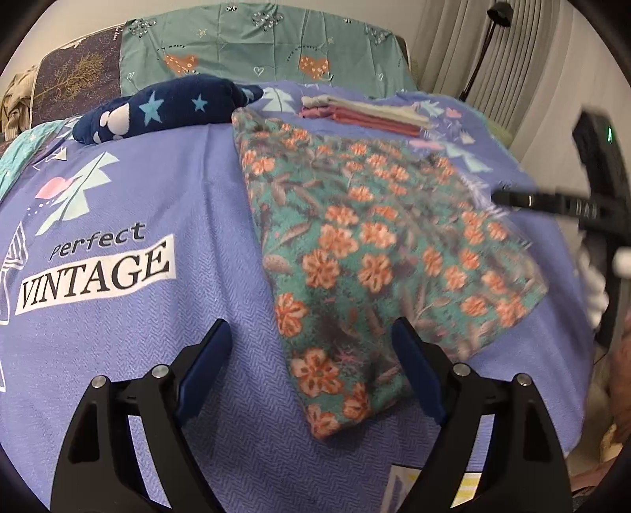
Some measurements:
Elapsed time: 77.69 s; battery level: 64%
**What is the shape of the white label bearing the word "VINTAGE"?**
The label is a slightly tilted rectangle.

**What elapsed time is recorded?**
77.69 s

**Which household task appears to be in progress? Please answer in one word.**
Folding

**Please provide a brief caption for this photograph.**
Robot gripper above floral fabric on a bed

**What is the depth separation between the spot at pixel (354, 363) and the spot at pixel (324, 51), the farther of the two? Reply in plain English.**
The offset in depth of the spot at pixel (324, 51) relative to the spot at pixel (354, 363) is 716 millimetres.

